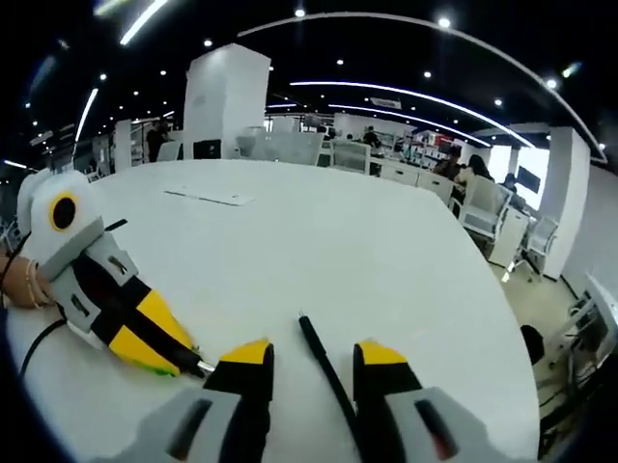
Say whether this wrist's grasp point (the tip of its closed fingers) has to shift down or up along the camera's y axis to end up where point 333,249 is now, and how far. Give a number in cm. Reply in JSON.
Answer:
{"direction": "up", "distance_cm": 5.2}

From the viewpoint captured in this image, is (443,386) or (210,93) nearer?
(443,386)

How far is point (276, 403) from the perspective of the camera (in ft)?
0.290

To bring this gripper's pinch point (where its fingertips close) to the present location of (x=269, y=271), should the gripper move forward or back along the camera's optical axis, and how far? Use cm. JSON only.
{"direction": "forward", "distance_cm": 6.9}

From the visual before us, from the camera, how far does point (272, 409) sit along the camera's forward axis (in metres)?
0.085

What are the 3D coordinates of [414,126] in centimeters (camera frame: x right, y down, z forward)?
(294.2, -341.9, 453.2)

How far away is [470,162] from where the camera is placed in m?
1.442

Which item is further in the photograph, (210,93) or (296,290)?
(210,93)

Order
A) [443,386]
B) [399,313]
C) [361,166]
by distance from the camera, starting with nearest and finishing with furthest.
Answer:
[443,386]
[399,313]
[361,166]

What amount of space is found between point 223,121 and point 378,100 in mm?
4410

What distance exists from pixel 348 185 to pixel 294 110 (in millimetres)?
6061

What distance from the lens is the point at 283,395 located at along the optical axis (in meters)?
0.093

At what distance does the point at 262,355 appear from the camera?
89 millimetres

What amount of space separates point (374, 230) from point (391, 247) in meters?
0.053

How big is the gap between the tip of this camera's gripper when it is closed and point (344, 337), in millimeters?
18

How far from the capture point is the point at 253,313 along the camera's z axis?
14.8cm

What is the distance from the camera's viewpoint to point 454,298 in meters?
0.175

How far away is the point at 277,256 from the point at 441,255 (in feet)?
0.760

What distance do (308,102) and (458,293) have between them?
21.299ft

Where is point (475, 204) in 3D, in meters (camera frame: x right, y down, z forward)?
(1.491, -0.377, 1.382)

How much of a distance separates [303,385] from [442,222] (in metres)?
0.437

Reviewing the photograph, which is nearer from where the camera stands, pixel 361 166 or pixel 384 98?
pixel 361 166

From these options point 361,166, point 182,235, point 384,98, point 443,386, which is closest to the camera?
point 443,386

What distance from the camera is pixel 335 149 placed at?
6.749 feet

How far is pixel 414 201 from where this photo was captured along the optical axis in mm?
518

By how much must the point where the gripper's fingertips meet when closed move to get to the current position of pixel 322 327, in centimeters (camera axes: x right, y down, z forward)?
(-0.4, 0.5, 1.5)

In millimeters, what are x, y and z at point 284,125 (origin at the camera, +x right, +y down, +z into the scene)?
(-338, -1498, 2195)
